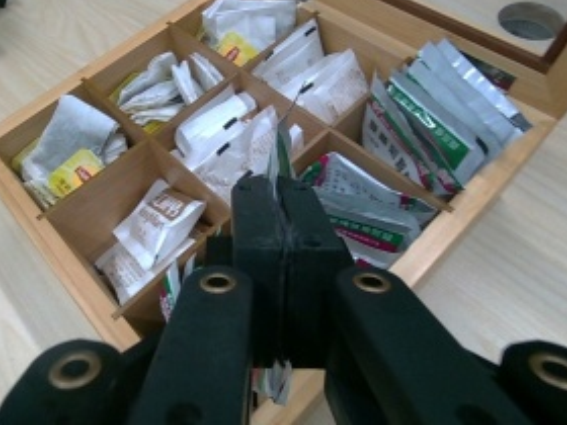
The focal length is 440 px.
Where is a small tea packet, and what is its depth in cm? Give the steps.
Position in the image: (156, 225)
Endpoints: (132, 254), (184, 194)
Apparent size = √((184 − 132)² + (254 − 194)²) = 79 px
Physical size ≈ 4.4 cm
Distance from the camera = focal length × physical size / apparent size = 440 × 4.4 / 79 = 24.5 cm
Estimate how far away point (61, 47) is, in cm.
41.8
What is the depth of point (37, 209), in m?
0.23
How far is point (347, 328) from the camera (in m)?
0.07
